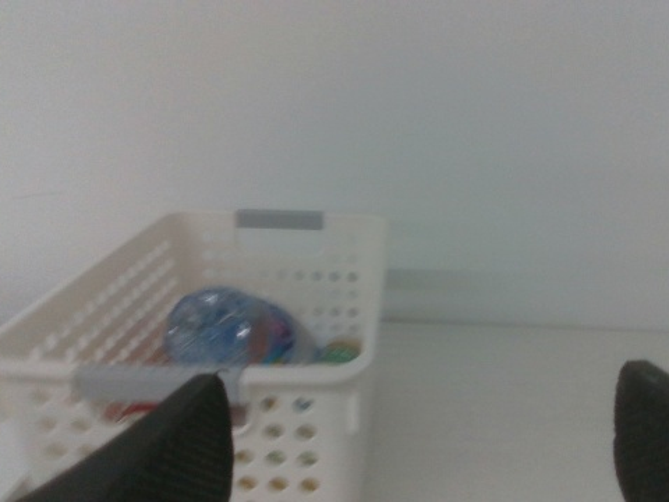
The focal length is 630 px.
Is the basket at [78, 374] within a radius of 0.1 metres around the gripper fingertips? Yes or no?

no

